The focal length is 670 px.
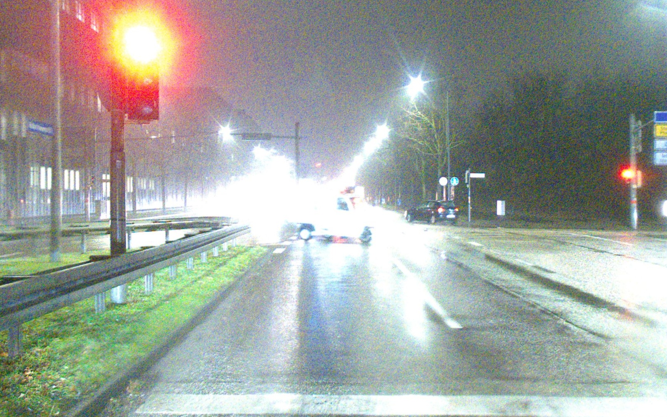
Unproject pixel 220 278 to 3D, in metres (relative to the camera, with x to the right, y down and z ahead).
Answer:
(-1.92, 1.12, 11.48)

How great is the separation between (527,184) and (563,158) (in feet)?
14.7

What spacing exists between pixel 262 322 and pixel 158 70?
11.0 ft

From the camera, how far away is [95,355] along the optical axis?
18.8 feet

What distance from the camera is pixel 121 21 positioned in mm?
8726

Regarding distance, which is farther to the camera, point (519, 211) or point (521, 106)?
point (521, 106)

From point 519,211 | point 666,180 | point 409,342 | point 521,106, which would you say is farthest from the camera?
point 521,106

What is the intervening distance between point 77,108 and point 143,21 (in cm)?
5857

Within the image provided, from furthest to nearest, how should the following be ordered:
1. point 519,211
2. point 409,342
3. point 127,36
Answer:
1. point 519,211
2. point 127,36
3. point 409,342

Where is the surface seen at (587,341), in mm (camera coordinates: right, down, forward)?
(2832, 1416, 7426)

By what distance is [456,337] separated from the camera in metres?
7.65

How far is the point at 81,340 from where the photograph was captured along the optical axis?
6065 mm

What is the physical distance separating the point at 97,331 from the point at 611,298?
7.82 meters

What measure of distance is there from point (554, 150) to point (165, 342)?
61.5 m

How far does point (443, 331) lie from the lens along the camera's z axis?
8008 mm

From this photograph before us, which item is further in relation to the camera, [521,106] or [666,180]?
[521,106]

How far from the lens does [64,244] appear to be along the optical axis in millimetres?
13282

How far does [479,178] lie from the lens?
151 feet

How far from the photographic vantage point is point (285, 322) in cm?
859

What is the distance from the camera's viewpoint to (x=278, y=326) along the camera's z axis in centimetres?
836

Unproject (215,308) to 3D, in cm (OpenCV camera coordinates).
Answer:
(-164, 132, 942)

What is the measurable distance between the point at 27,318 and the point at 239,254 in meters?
10.8

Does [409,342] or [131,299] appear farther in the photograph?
[131,299]
